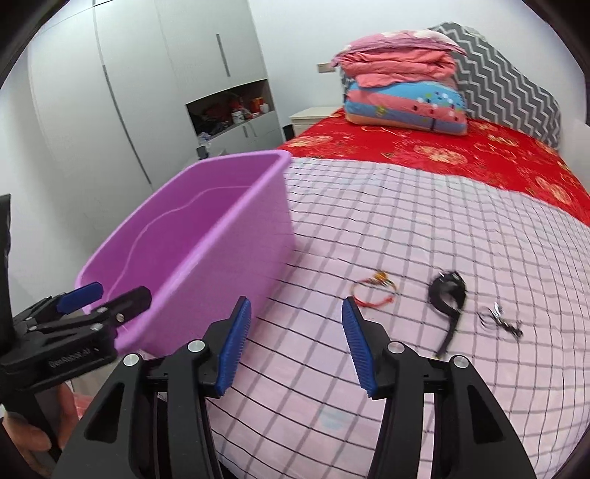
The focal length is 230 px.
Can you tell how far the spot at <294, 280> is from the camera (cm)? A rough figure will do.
About 39 cm
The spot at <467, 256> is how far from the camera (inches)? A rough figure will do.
About 14 in
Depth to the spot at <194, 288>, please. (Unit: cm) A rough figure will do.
About 20 cm
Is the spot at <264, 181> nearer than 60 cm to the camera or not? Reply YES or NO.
YES
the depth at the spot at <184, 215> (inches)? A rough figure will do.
About 17 in
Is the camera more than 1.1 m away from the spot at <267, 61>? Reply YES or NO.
YES
